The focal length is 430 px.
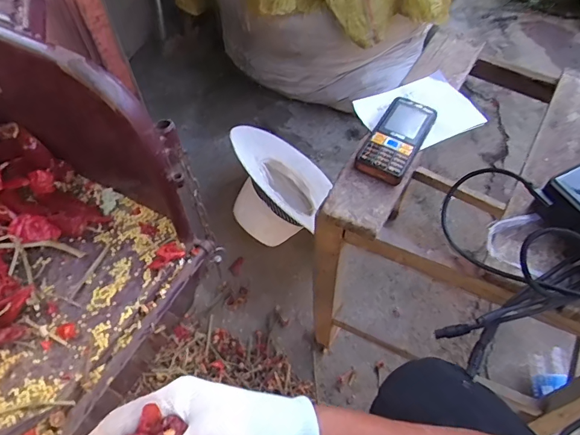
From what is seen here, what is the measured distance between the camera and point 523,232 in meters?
0.449

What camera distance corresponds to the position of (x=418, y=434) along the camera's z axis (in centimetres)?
28.7

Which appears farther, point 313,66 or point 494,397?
point 313,66

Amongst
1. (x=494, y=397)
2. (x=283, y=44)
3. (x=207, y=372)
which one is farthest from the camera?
(x=283, y=44)

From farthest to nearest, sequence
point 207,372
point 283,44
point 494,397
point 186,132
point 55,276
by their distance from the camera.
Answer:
point 186,132 → point 283,44 → point 207,372 → point 55,276 → point 494,397

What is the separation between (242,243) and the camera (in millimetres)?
931

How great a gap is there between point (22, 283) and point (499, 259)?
50.2 centimetres

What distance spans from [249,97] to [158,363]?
770 millimetres

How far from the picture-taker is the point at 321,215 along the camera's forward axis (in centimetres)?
47.9

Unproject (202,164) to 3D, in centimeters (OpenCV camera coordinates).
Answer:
(-22.2, -13.6, 110.2)

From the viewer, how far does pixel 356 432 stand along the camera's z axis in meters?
0.271

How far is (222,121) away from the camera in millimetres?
1149

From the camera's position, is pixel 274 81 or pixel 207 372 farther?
pixel 274 81

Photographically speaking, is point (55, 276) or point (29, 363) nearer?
point (29, 363)

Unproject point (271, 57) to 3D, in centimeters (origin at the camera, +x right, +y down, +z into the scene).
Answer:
(-4.7, -39.5, 106.4)

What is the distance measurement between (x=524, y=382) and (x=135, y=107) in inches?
30.31

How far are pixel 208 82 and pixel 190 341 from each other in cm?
77.3

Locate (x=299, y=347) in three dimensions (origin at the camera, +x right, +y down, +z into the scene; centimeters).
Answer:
(1.8, 24.8, 82.0)

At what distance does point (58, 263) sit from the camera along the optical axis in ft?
1.602

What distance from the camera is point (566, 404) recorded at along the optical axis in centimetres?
57.1

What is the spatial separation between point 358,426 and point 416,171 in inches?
26.21

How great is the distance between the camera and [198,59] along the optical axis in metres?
1.264

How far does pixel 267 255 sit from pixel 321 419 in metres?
0.665
